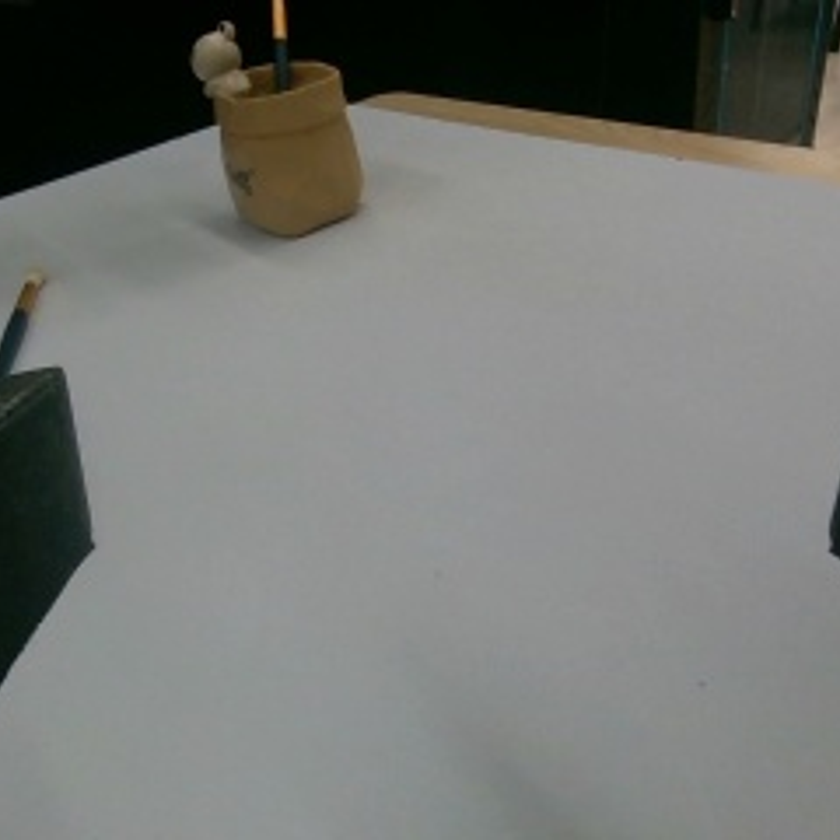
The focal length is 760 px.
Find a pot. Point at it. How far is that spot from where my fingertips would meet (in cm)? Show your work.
Where the fingertips would meet: at (478, 464), depth ≈ 11.2 cm
Pot: at (288, 148), depth ≈ 39.7 cm
Ahead = object depth - fingertip depth = 39.7 - 11.2 = 28.5 cm
Right of the fingertips ≈ -7.6 cm
Down from the fingertips ≈ -14.8 cm
Total distance = √(ahead² + right² + down²) = √(28.5² + (-7.6)² + (-14.8)²) = 33.0 cm
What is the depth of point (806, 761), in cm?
15.6
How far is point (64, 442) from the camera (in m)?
0.086
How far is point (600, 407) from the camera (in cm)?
26.4
